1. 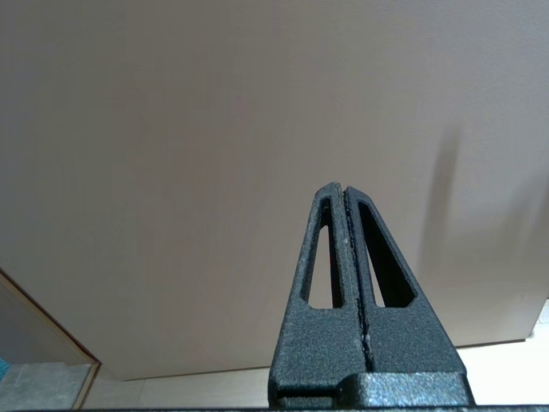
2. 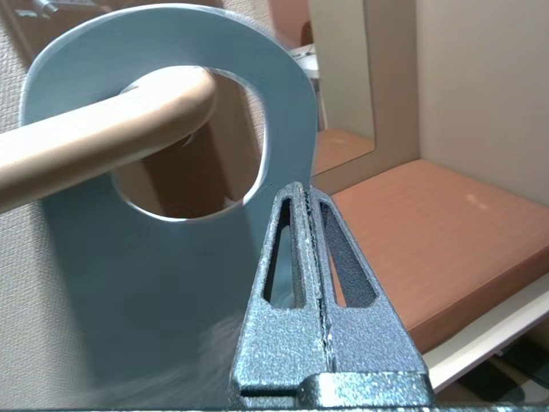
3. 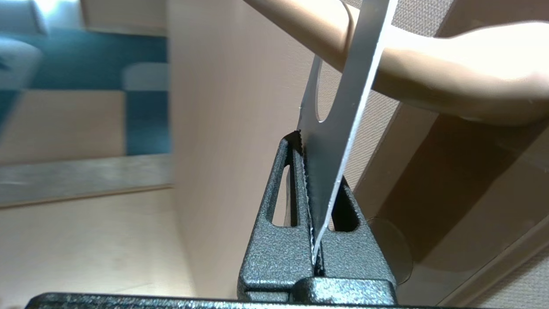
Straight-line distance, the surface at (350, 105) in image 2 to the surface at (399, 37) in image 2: 193 mm.
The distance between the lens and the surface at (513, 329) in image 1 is 738 mm.
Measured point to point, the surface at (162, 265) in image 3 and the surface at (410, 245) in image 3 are 1072 mm apart.
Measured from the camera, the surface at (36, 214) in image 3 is 1076 mm away.
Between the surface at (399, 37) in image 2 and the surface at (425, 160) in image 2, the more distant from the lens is the surface at (425, 160) in image 2.
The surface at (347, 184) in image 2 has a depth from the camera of 1029 mm.
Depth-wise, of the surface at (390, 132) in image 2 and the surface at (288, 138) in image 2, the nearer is the surface at (288, 138) in image 2.
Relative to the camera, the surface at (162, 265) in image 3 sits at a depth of 1034 mm.
